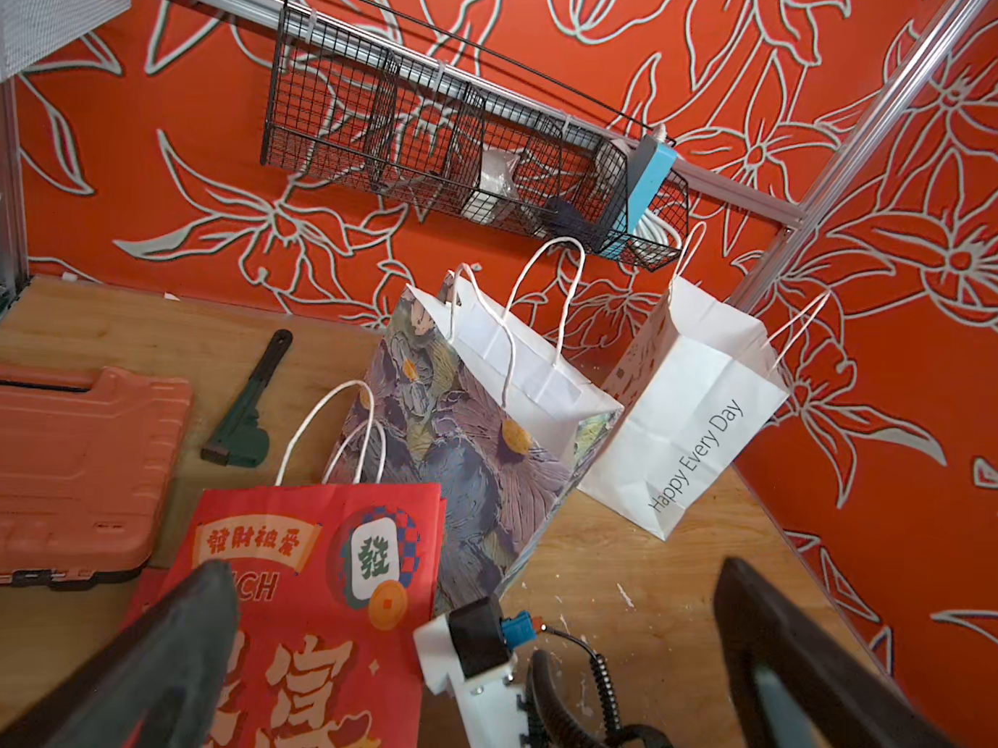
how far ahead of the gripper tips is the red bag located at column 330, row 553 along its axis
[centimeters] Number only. 17.1
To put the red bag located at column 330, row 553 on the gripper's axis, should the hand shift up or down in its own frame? down
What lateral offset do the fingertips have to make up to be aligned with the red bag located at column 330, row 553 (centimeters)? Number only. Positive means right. -10.0
